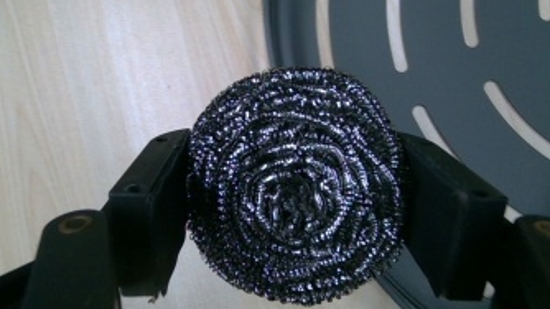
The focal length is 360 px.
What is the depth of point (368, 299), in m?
0.202
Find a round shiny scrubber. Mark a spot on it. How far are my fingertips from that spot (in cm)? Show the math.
Where the fingertips would meet: at (281, 148), depth ≈ 11.2 cm
Round shiny scrubber: at (295, 202), depth ≈ 6.8 cm
Forward = object depth - fingertip depth = 6.8 - 11.2 = -4.4 cm
Right of the fingertips ≈ -0.1 cm
Down from the fingertips ≈ 0.8 cm
Distance = √(forward² + right² + down²) = √((-4.4)² + (-0.1)² + 0.8²) = 4.5 cm
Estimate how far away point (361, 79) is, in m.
0.206
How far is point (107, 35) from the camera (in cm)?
22.5
